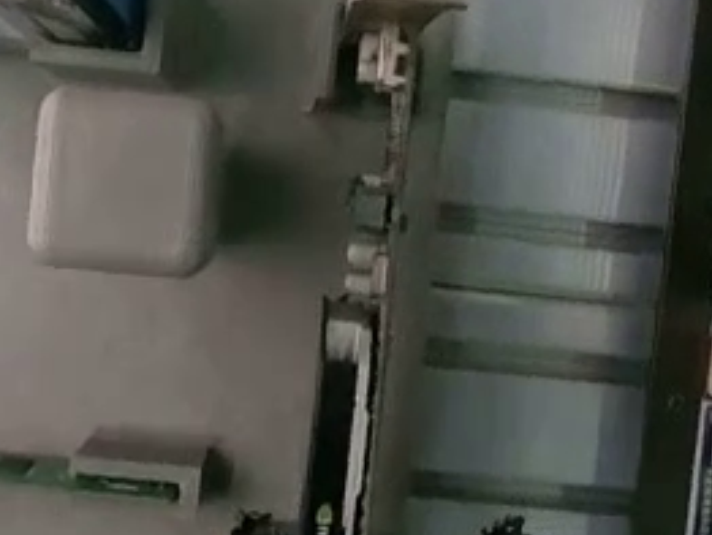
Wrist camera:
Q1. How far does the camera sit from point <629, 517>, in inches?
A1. 12.8 in

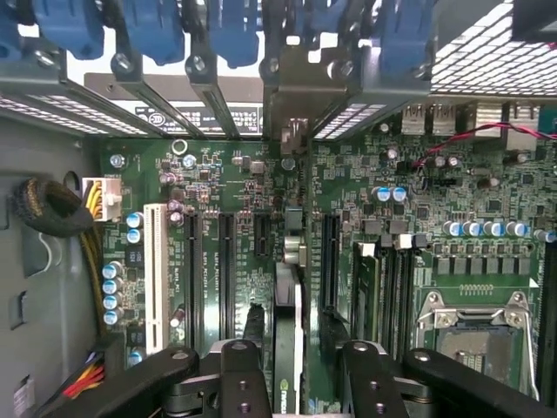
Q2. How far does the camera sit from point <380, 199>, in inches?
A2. 8.0 in

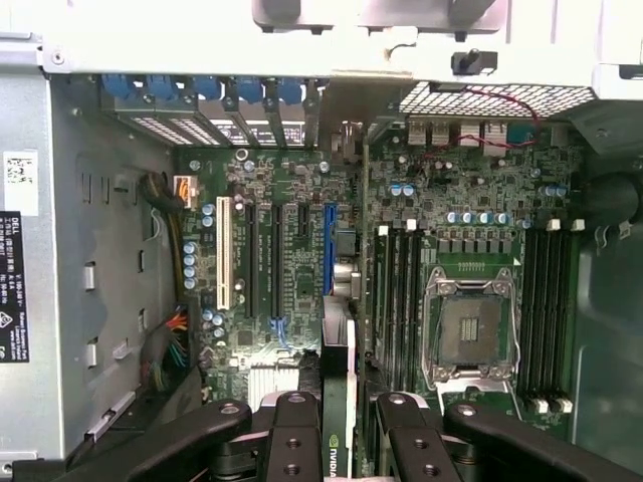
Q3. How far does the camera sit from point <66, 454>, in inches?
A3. 6.8 in

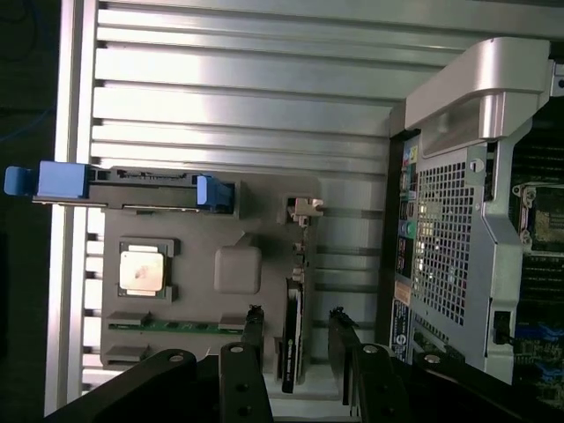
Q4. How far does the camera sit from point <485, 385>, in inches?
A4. 3.4 in

